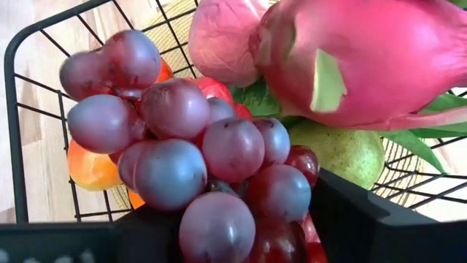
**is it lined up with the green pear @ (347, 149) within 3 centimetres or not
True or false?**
False

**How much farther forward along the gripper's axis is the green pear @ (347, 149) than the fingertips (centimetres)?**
5.6 centimetres from the fingertips.

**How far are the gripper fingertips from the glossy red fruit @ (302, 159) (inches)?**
Looks like 1.1 inches.

